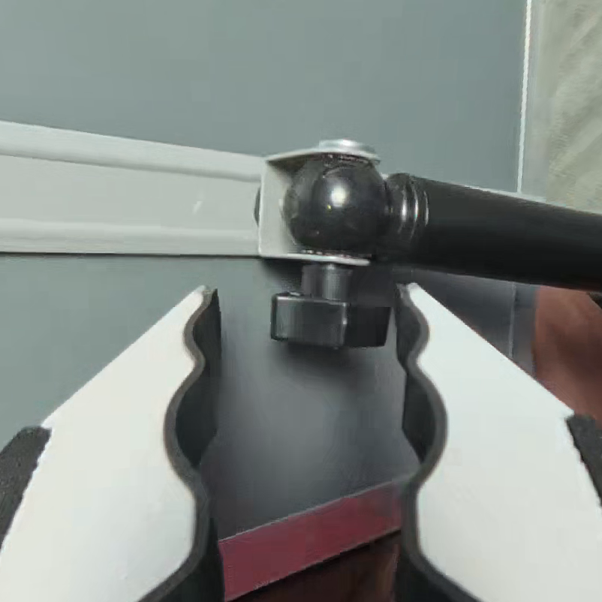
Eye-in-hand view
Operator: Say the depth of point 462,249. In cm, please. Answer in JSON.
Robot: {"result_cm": 16.7}
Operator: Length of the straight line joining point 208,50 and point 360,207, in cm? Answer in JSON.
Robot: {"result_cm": 6.2}
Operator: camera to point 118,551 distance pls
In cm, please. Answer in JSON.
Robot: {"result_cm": 7.1}
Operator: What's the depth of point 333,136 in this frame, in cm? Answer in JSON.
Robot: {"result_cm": 19.8}
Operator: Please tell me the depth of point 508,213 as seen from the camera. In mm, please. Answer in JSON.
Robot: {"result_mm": 174}
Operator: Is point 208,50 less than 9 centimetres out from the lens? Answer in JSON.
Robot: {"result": false}
